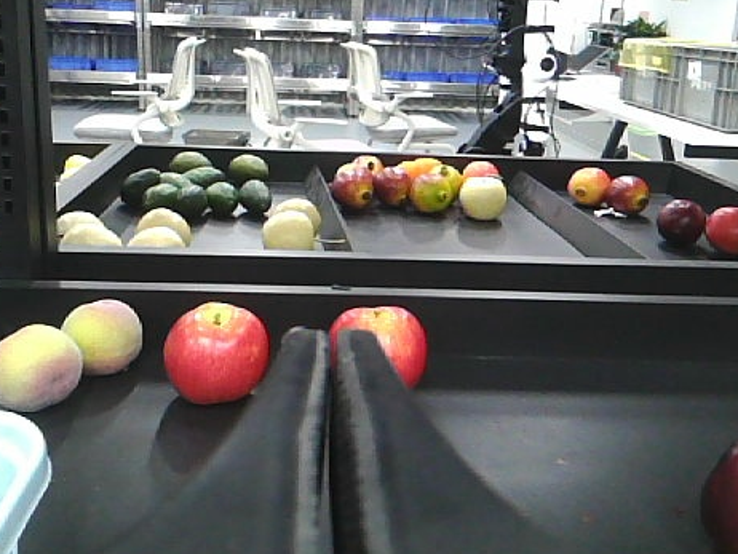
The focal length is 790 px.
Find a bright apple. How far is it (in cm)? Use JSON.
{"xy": [218, 342], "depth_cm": 71.5}
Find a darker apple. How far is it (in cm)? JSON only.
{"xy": [734, 227], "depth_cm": 120.5}
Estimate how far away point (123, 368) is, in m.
0.794
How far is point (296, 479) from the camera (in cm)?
7.7
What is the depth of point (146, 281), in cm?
94.6
